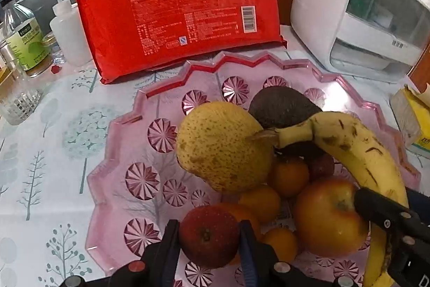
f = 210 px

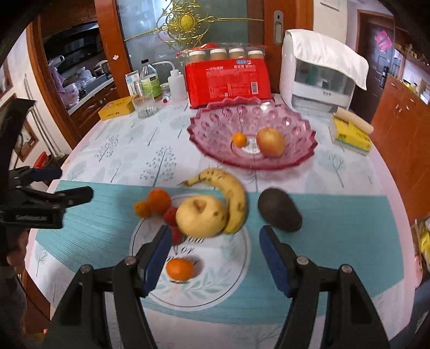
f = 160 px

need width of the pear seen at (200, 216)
3.0 inches
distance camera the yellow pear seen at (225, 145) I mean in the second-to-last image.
5.1 inches
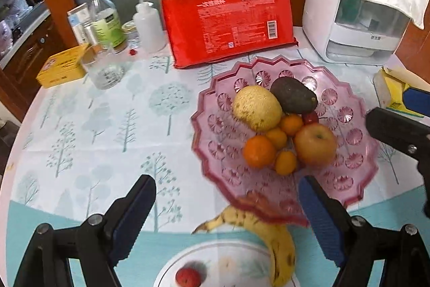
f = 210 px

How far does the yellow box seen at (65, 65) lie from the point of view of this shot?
16.4 inches
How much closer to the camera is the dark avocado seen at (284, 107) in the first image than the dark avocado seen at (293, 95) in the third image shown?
5.6 inches
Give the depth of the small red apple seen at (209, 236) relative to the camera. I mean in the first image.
3.9 inches
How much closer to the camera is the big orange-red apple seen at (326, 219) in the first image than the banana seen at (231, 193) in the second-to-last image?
5.7 inches
